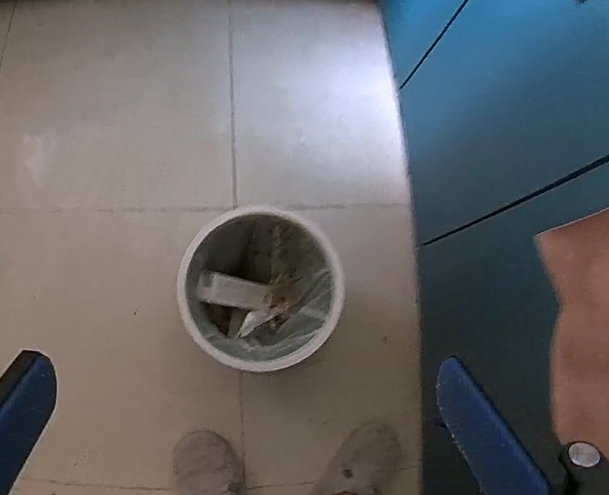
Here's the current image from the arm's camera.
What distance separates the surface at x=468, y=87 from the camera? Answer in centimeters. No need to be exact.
roughly 68 centimeters

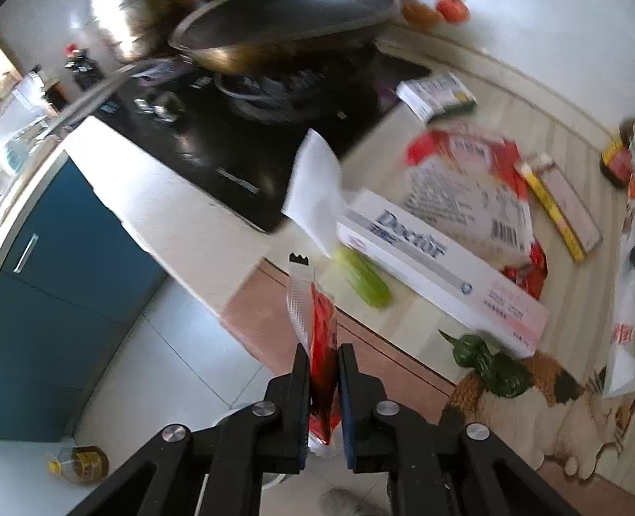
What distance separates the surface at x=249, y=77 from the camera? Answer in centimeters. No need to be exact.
roughly 36 centimeters

